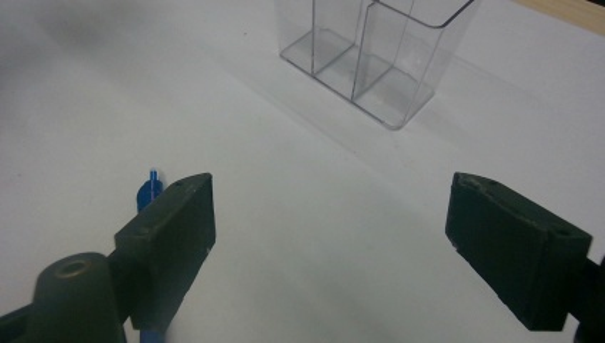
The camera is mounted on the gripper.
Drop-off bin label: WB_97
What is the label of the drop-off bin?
WB_97

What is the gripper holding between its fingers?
The gripper isn't holding anything.

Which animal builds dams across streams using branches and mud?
The beaver

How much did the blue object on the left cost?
The photo can't tell us what it cost.

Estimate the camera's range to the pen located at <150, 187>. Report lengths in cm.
It's roughly 19.8 centimeters from the lens.

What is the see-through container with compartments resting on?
It is resting on a white surface.

